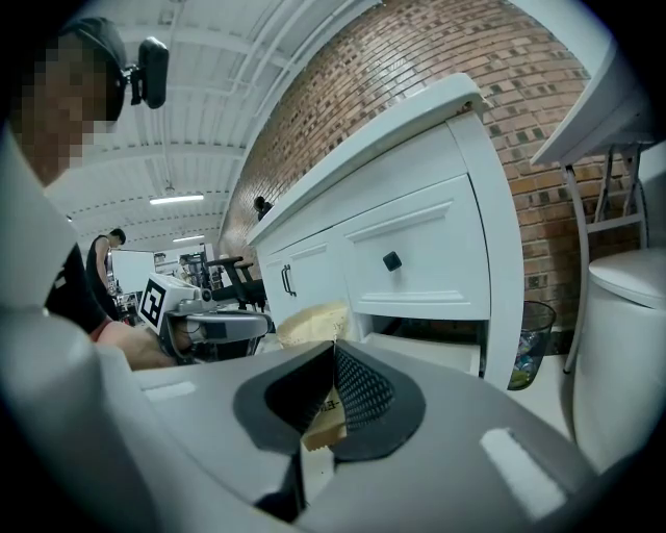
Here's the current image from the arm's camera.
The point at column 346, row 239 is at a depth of 14.1 inches.
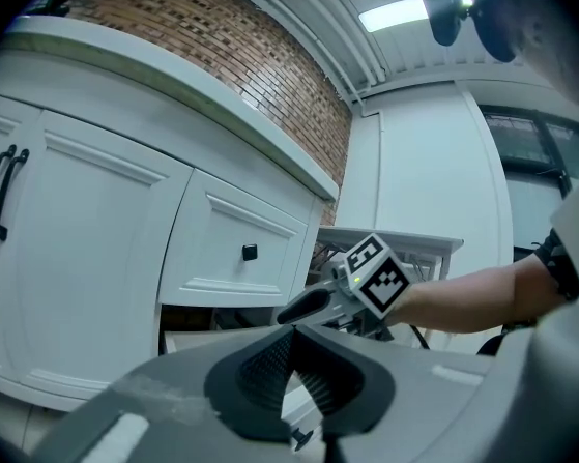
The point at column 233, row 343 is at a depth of 2.7 inches.
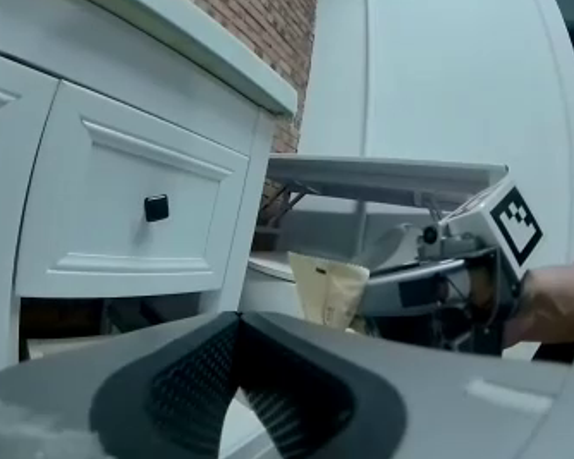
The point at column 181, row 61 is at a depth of 10.4 inches.
